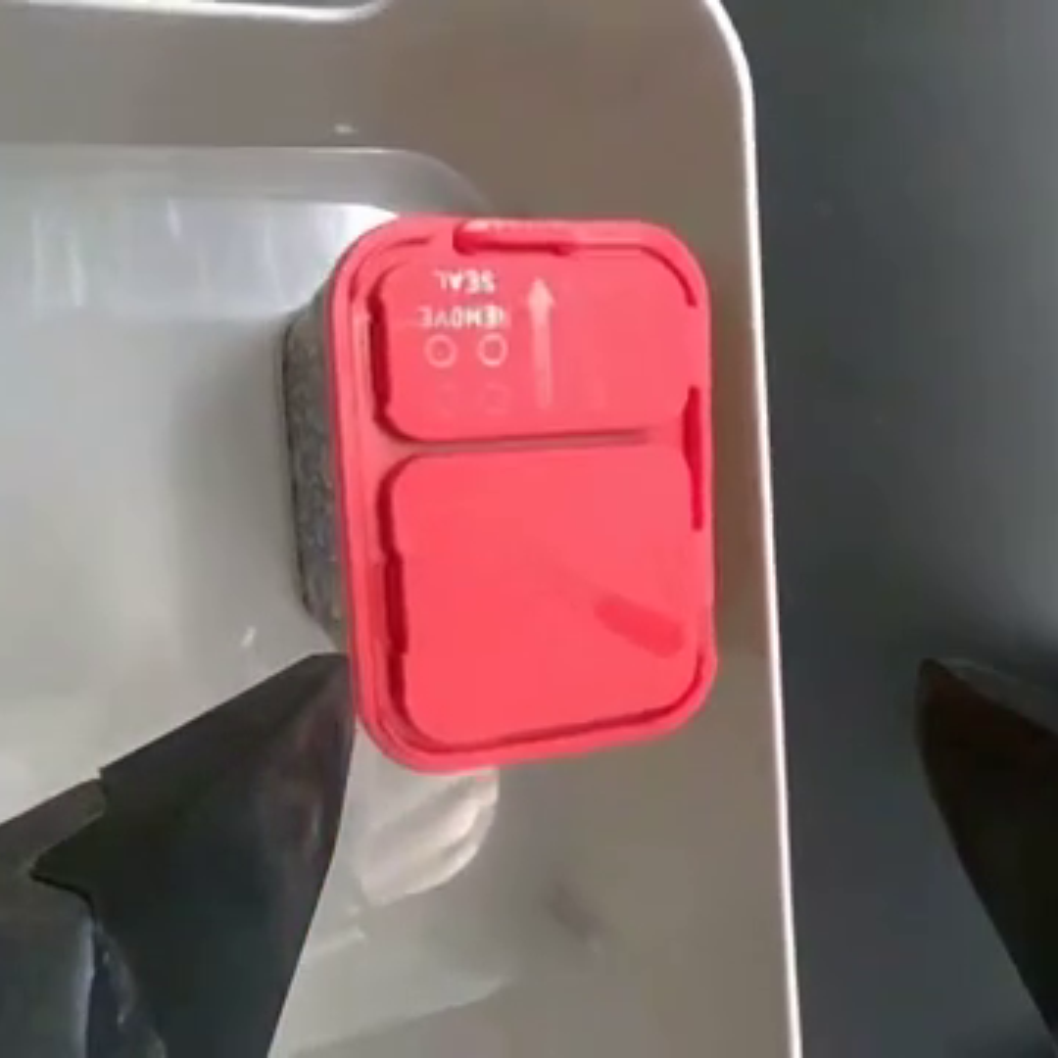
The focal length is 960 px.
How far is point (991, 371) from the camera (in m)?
0.25
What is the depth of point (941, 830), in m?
0.26
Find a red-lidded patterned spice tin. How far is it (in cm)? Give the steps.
Position in the image: (524, 486)
Edge pixels: (494, 220), (503, 763)
Size in the image = sqrt((503 - 494)**2 + (763 - 220)**2) = 543 px
Actual size ~ 6.7 cm
Distance from the camera = focal length * actual size / size in the image = 960 * 6.7 / 543 = 11.8 cm
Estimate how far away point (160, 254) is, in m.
0.18
